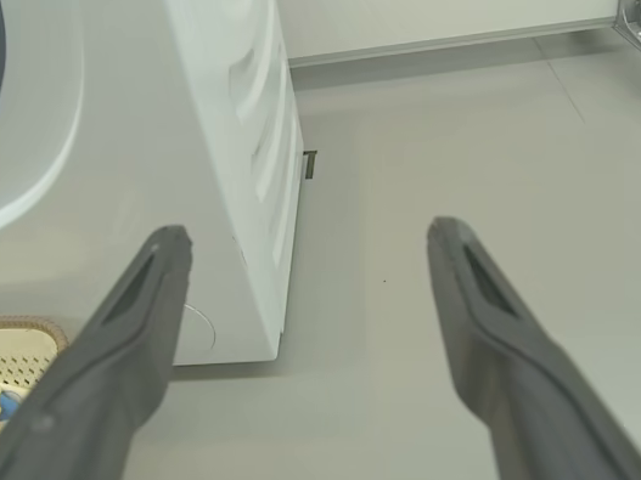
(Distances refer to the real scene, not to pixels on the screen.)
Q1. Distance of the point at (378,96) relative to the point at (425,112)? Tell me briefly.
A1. Close to 109 mm.

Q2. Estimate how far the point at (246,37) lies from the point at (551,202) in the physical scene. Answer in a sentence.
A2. They're about 447 mm apart.

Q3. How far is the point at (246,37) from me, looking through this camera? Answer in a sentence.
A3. Its depth is about 576 mm.

